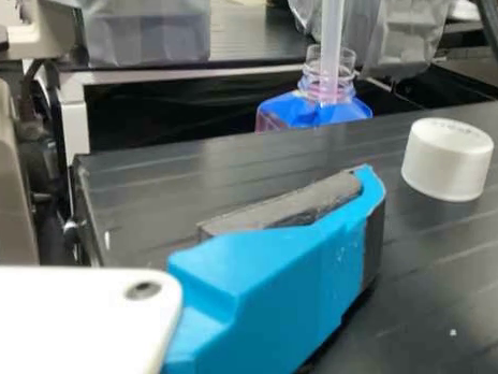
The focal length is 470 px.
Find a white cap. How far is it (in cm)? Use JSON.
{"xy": [449, 153], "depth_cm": 20.9}
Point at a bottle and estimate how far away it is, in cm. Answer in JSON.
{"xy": [301, 108], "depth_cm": 31.2}
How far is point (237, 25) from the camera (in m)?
0.52
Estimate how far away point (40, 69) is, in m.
0.34
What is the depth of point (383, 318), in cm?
14.7
